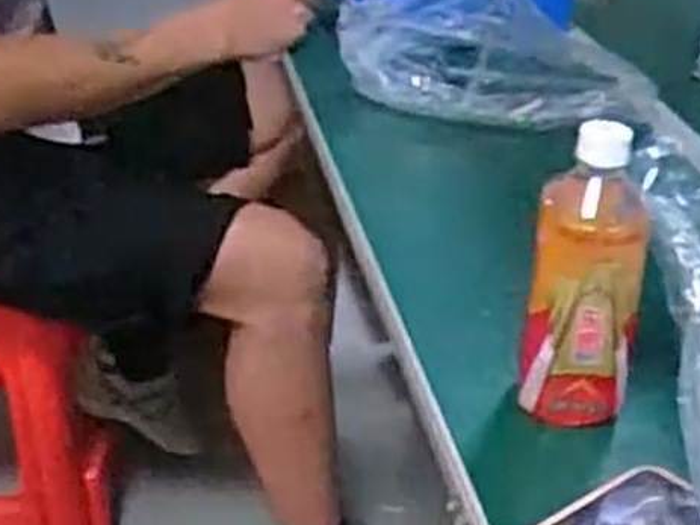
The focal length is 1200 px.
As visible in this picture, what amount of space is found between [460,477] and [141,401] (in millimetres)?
997

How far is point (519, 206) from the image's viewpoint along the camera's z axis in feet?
3.959

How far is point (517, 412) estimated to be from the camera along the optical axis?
72.9 cm

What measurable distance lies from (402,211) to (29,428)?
1.895 ft

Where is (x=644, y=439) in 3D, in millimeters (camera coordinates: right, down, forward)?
(183, 109, 722)

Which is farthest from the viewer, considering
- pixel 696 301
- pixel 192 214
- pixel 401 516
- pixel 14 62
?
pixel 401 516

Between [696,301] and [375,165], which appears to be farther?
[375,165]

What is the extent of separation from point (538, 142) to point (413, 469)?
68.7 cm

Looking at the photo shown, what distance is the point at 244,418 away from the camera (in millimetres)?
1444

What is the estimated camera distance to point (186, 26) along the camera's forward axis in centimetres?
120.8

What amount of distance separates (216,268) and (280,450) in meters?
0.314

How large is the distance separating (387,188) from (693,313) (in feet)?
2.039

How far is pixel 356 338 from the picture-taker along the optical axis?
2042 mm

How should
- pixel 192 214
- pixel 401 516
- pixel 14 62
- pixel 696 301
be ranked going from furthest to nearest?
pixel 401 516
pixel 192 214
pixel 14 62
pixel 696 301

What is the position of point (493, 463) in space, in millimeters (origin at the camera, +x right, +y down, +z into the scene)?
(91, 128, 750)

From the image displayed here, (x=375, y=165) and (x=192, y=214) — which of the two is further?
(x=192, y=214)

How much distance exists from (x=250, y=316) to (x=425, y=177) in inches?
9.51

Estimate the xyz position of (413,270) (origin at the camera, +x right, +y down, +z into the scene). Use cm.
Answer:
(7.4, 0.9, 138.1)

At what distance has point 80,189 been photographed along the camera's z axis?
1.332 meters

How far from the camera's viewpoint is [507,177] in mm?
1174

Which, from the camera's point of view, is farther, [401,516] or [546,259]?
[401,516]

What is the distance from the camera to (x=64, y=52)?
1.228 metres

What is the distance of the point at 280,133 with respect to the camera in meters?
1.640
